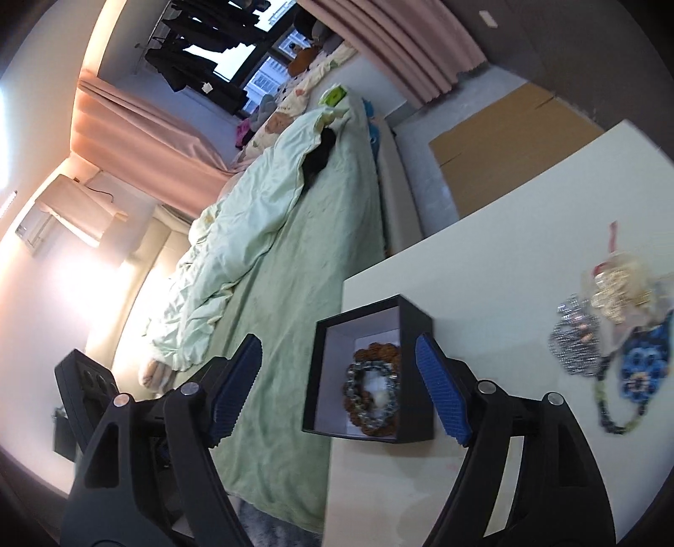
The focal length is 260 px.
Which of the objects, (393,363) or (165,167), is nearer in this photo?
(393,363)

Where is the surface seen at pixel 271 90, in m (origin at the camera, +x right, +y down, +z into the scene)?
(-0.681, -1.833, 2.125)

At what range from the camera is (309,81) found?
131.2 centimetres

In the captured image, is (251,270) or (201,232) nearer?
(251,270)

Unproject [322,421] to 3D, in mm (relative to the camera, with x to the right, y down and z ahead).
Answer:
(-15, 147, 221)

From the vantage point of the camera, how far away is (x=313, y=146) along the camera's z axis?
0.699 meters

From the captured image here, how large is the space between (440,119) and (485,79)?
0.434 metres

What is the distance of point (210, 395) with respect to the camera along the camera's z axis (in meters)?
0.071

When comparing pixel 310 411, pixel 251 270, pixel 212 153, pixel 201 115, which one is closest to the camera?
pixel 310 411

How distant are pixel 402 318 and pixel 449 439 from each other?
0.367 ft

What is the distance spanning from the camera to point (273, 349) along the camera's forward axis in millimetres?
433

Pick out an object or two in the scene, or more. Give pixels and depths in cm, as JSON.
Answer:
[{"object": "box", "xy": [415, 324], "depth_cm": 20.4}]

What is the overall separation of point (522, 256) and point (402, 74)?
1467mm

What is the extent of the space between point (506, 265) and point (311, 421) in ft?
0.756

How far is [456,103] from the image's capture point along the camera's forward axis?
112.7 centimetres

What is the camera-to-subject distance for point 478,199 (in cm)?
79.4

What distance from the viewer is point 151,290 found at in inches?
69.48

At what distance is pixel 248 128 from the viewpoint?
2100 millimetres
